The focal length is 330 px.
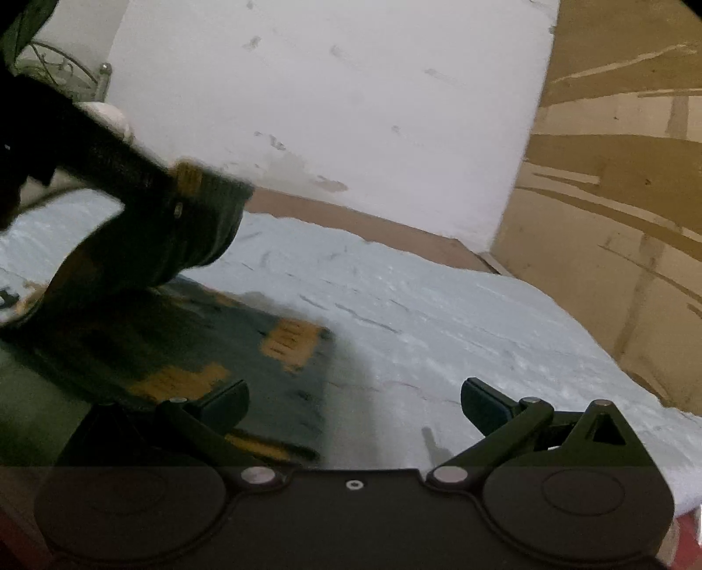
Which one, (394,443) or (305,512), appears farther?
(394,443)

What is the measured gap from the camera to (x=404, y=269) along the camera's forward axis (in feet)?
1.833

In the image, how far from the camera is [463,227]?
1445mm

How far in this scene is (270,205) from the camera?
1.052 meters

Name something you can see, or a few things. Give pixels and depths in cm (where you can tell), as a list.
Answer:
- light blue bedsheet (439, 316): 43.5 cm
- white wall (329, 110): 125.8 cm
- metal headboard (57, 66)
- cream duvet (105, 116)
- pants (184, 351): 20.8 cm
- wooden panel (614, 197): 67.2 cm

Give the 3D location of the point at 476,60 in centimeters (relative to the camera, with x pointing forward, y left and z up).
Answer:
(111.8, -54.9, 109.1)

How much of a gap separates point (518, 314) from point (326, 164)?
1123mm

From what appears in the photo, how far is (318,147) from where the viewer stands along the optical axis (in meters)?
1.329

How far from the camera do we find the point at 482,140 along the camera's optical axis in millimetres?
1276

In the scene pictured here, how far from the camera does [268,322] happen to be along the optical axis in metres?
0.276

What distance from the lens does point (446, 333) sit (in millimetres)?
392

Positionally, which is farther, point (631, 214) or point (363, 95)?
point (363, 95)

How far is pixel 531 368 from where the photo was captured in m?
0.359

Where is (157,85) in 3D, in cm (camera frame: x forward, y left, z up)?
(117.2, 100.4, 109.7)

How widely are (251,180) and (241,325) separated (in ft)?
4.371

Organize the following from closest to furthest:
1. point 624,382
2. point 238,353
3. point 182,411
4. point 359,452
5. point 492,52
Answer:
point 182,411
point 359,452
point 238,353
point 624,382
point 492,52

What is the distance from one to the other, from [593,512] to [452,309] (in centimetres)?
45.0

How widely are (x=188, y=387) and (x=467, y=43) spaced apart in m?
1.641
